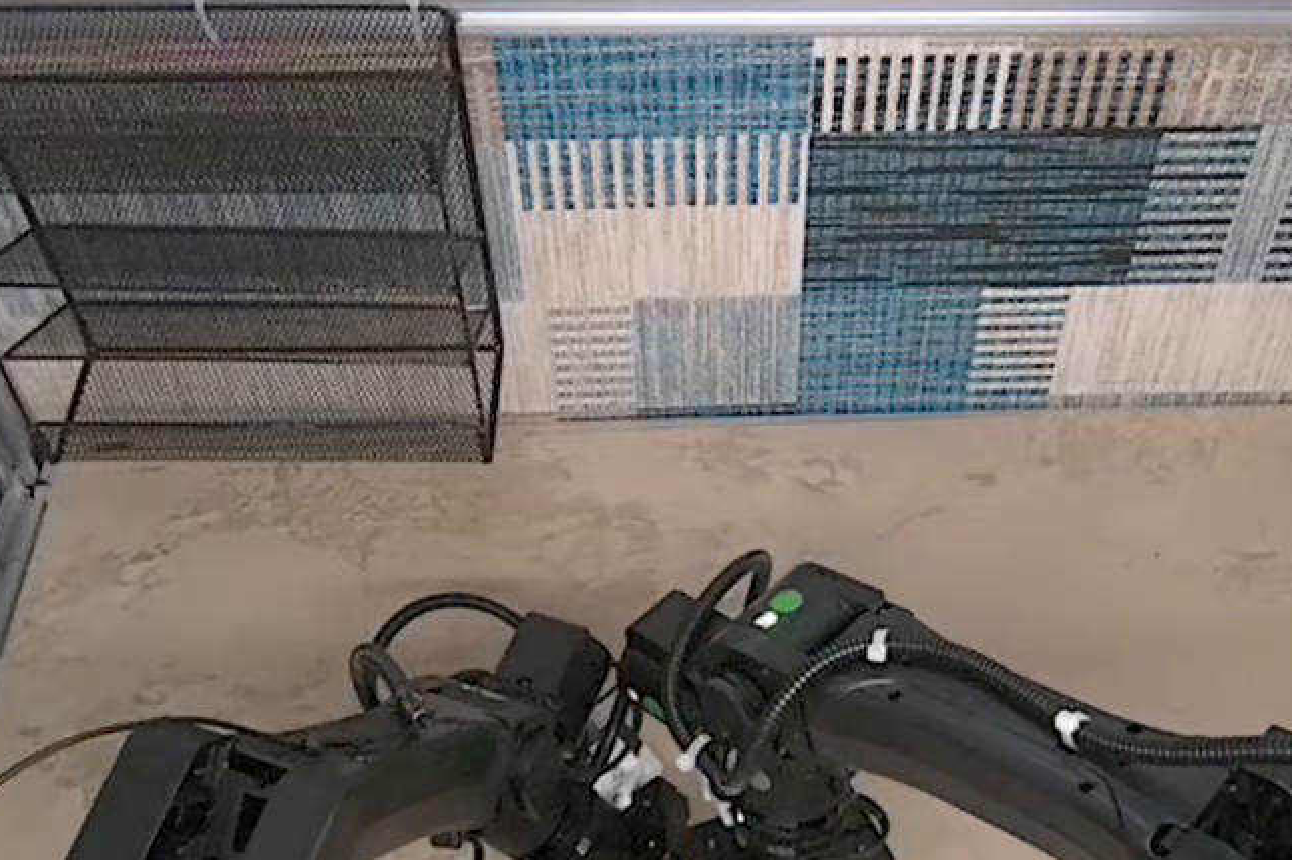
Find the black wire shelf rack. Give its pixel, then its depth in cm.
(179, 230), 111.4 cm
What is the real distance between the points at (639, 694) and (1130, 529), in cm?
53.0
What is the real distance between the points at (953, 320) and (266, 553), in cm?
56.0
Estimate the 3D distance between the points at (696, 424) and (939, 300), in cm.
22.3
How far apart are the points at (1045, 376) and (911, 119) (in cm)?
27.7
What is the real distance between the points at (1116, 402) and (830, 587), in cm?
65.2
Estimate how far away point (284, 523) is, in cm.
117.2
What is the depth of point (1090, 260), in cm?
115.7
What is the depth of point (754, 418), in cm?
125.6
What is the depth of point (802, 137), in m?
1.07
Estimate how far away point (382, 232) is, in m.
1.12
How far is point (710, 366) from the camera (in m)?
1.23
